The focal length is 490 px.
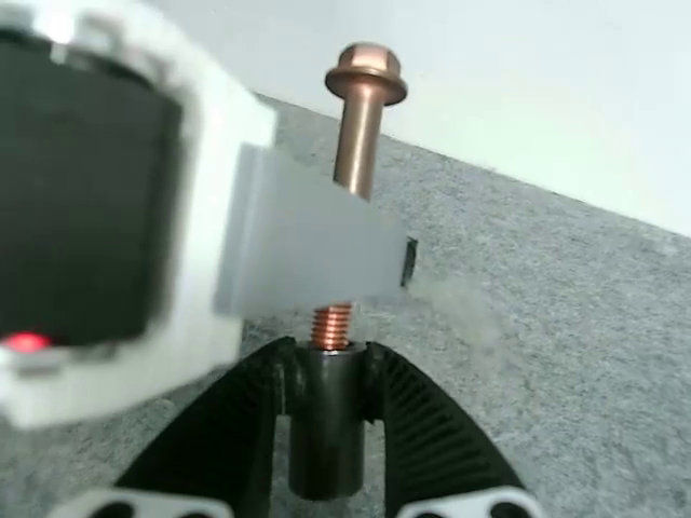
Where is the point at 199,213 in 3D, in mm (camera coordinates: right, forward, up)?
(-21, 65, 6)

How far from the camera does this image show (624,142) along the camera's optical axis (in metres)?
0.385

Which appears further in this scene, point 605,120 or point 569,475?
point 605,120

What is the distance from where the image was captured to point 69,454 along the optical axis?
0.671ft

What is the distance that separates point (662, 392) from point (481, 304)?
0.341ft

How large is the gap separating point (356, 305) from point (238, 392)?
18.9 centimetres

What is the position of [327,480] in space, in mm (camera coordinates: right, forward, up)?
(-7, 118, -54)

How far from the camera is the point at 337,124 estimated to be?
1.719 ft

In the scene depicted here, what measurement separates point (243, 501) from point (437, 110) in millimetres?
437

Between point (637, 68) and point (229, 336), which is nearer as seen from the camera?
point (229, 336)

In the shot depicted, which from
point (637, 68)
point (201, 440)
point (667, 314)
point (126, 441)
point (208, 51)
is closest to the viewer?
point (201, 440)

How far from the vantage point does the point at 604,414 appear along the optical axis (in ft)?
0.793

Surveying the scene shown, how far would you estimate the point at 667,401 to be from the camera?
25.2 cm

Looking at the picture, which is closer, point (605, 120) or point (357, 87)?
point (357, 87)

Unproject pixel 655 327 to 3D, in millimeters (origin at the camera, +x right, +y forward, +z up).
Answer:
(182, 298, -41)

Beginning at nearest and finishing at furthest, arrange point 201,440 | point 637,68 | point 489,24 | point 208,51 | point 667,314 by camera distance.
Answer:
point 201,440, point 667,314, point 637,68, point 489,24, point 208,51

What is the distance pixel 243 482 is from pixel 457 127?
429mm

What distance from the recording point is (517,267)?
338mm

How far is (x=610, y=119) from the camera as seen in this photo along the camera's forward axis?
1.258 feet

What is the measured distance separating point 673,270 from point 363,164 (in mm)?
316

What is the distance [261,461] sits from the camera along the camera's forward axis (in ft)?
0.288

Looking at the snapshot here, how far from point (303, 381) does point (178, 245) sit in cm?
6.6

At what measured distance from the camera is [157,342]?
0.062 meters
